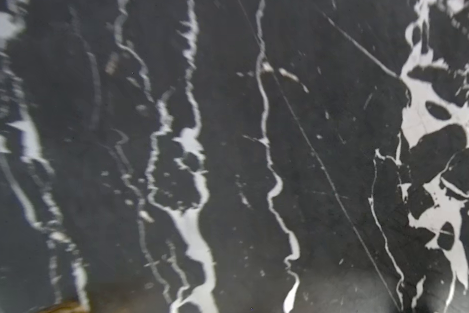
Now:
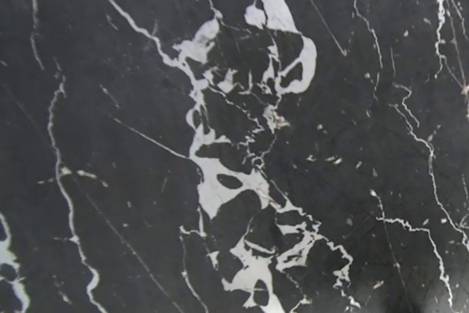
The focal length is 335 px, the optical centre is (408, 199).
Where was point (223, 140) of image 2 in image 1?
[440, 64]
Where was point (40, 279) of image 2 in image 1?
[223, 176]
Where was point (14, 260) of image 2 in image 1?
[200, 151]
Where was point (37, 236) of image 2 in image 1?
[227, 131]
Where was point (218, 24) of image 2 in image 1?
out of view
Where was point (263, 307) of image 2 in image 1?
[446, 252]
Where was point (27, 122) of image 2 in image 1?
[236, 6]
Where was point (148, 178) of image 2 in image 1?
[352, 92]
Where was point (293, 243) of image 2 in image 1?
out of view
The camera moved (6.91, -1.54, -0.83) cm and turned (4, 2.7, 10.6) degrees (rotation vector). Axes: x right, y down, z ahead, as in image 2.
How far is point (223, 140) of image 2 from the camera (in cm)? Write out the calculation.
Same point in image 1: (440, 64)
Lens distortion: small, but non-square pixels can throw off triangulation
Depth by eye ≈ 12.8 cm
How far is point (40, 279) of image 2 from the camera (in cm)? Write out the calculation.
Same point in image 1: (223, 176)
Lens distortion: small
Without the rotation = (223, 176) rotated by (-4, -2.7, -10.6) degrees = (203, 236)
Disparity in x = 203 − 40 = 163 px
Pixels from centre = 203 − 408 = -205 px
Depth = (focal length × move right − pixels from centre × move ahead) / disparity = (335 × 6.91 − (-205) × (-0.83)) / 163 = (2314.85 − 170.15) / 163 = 2144.7 / 163 = 13.2 cm
